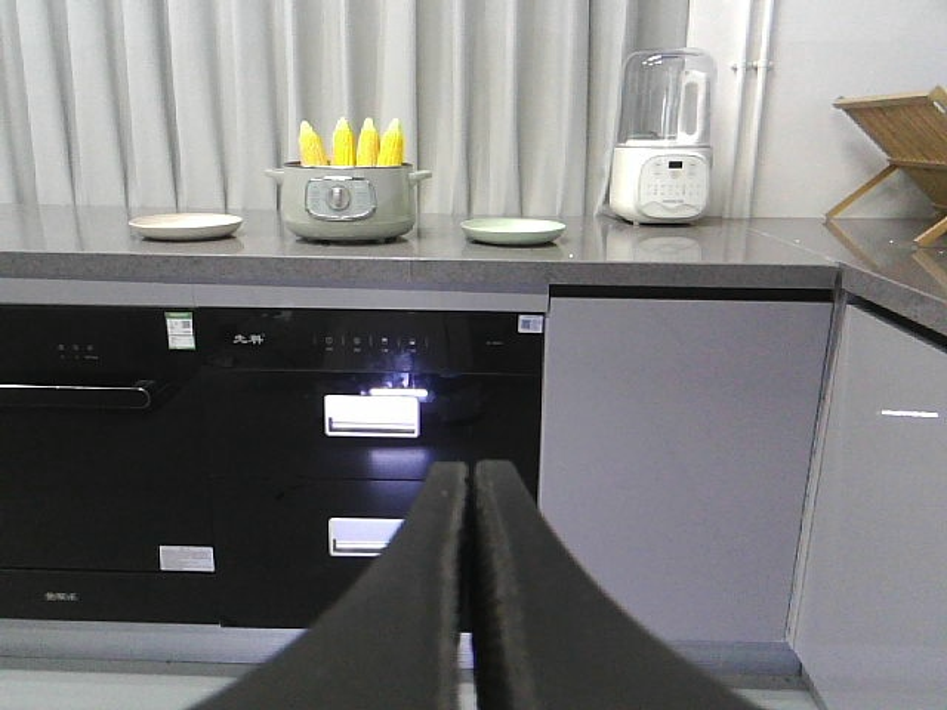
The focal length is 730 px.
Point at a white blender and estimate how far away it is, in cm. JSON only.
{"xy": [662, 156], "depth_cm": 154.8}
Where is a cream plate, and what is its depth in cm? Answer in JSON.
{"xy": [518, 235], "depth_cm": 129.6}
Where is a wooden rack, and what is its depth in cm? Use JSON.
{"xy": [906, 124], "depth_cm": 146.3}
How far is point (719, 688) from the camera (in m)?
0.062
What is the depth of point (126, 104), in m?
1.783
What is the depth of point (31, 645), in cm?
143.1
